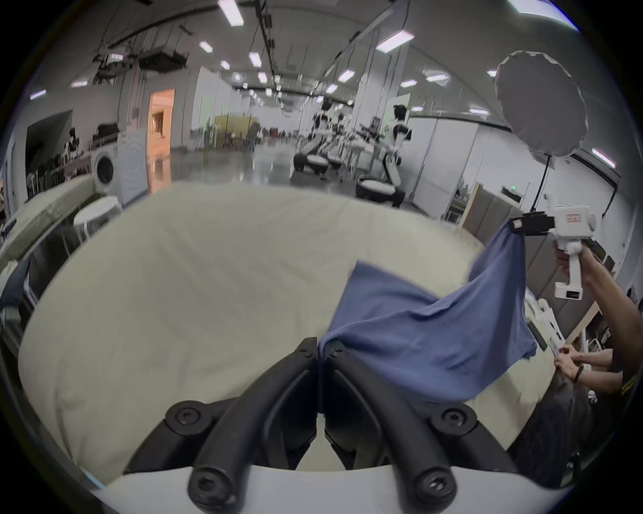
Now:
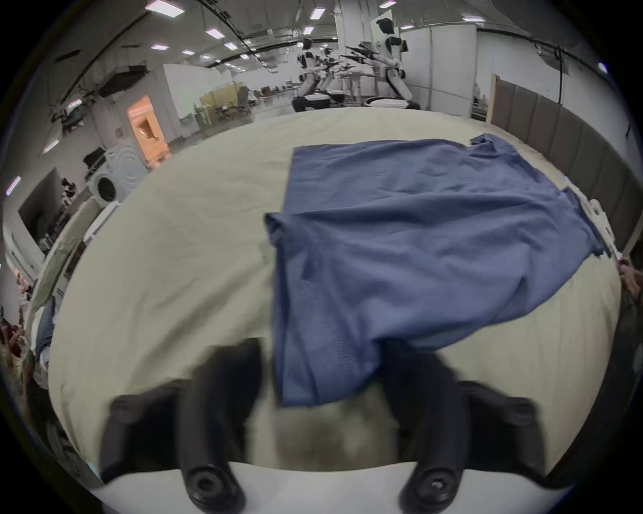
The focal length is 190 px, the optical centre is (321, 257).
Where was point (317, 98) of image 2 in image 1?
[317, 160]
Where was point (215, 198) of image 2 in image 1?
[243, 283]
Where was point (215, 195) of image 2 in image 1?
[242, 278]
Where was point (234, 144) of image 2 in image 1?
[249, 213]
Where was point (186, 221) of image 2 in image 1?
[219, 295]
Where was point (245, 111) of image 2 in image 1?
[249, 147]
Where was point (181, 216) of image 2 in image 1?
[212, 287]
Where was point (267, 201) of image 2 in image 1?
[288, 305]
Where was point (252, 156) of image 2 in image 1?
[269, 243]
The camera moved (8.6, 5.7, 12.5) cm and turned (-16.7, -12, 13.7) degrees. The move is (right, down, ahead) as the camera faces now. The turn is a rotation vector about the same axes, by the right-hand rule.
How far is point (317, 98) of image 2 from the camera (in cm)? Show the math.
In image 1: (317, 160)
Lens distortion: too large to triangulate
Depth: about 269.8 cm
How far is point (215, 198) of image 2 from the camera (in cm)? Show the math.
In image 1: (243, 283)
Lens distortion: too large to triangulate
Depth: about 24.4 cm
